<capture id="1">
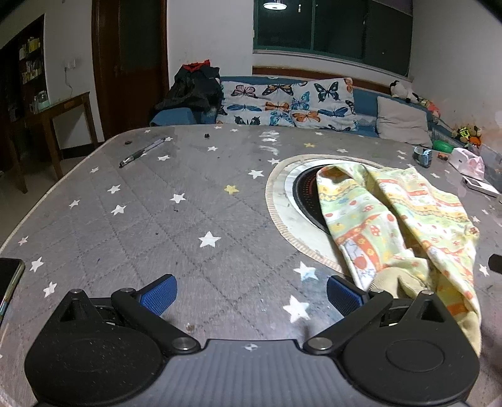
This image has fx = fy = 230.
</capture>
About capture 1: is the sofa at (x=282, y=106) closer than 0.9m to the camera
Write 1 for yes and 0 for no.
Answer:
0
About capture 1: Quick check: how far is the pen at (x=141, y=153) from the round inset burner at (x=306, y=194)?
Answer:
0.368m
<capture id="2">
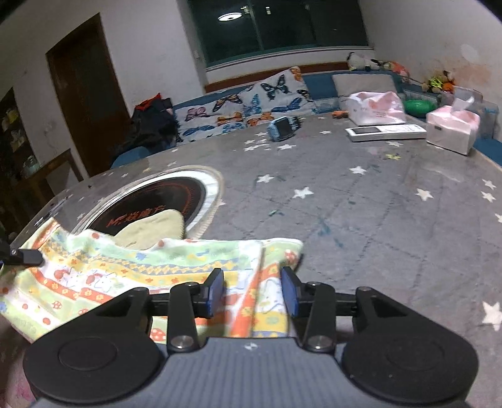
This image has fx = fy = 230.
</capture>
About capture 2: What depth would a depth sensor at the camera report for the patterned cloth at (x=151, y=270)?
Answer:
0.186m
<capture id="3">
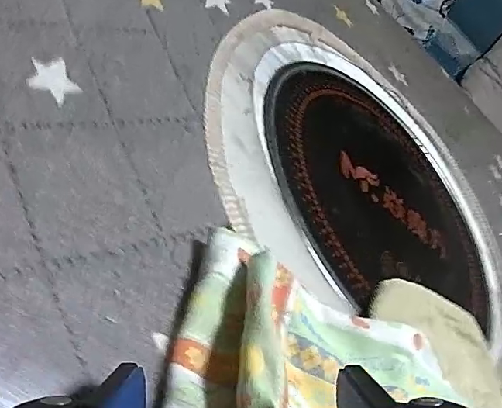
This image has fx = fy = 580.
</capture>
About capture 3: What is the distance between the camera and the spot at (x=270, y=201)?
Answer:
0.286m
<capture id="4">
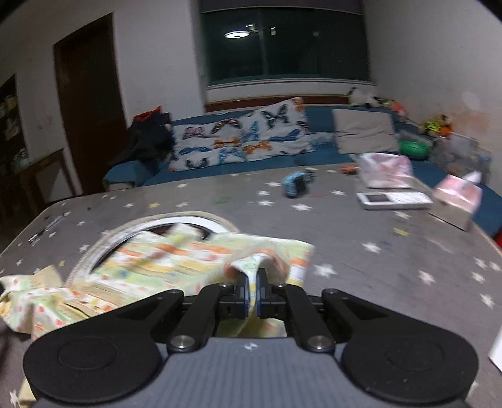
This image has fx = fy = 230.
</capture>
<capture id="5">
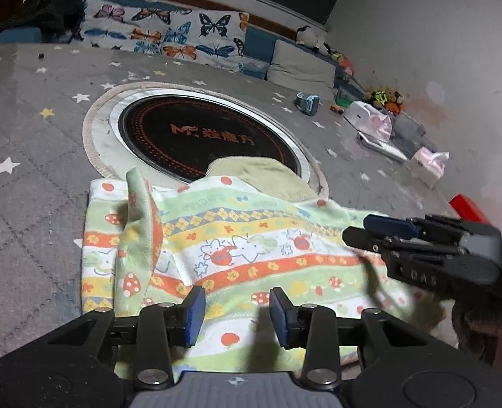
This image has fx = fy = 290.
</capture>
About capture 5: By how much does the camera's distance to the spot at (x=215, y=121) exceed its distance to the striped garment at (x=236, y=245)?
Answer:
0.204m
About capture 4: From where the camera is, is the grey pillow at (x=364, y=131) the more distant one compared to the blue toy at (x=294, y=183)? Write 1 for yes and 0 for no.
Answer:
1
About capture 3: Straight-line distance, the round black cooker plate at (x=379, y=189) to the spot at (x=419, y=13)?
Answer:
1.744m
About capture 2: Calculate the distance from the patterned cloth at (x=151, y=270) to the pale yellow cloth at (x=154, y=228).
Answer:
0.086m
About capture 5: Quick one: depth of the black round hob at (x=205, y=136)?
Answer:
0.350m
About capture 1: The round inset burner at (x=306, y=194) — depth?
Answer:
0.349m
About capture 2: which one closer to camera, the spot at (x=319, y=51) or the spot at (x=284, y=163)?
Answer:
the spot at (x=284, y=163)
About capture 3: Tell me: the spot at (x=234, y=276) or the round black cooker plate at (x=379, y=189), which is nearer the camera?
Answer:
the spot at (x=234, y=276)
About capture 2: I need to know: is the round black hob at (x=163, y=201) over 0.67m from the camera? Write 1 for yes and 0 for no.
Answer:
0
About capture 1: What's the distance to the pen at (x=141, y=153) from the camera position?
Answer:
0.465m
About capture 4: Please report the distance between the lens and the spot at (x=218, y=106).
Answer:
2.120m
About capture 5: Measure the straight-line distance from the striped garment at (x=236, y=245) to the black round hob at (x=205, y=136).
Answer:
0.200m
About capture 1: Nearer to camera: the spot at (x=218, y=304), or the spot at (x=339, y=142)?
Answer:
the spot at (x=218, y=304)
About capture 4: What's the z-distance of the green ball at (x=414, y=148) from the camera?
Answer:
1.472m
